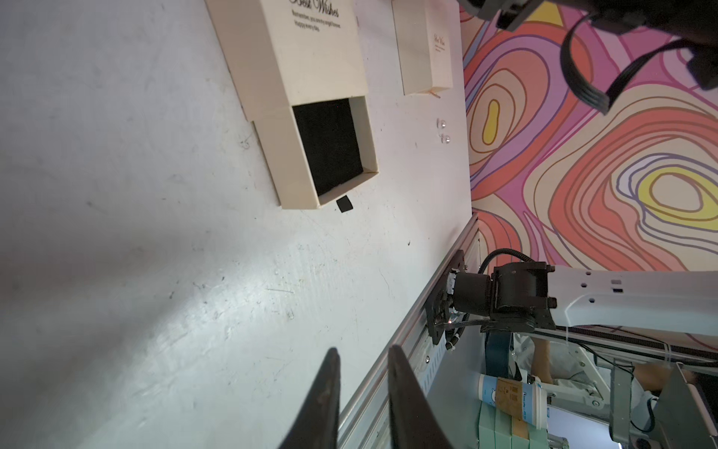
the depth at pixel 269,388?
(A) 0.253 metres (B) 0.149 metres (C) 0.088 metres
(B) 0.149 metres
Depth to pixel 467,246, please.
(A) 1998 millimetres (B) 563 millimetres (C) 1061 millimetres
(B) 563 millimetres
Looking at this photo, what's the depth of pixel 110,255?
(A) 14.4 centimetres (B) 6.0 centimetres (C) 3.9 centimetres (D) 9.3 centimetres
(D) 9.3 centimetres
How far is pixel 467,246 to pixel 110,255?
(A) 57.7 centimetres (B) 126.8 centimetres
(A) 57.7 centimetres
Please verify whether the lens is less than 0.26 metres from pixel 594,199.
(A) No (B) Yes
(A) No
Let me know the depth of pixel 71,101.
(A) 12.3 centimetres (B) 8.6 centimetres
(B) 8.6 centimetres
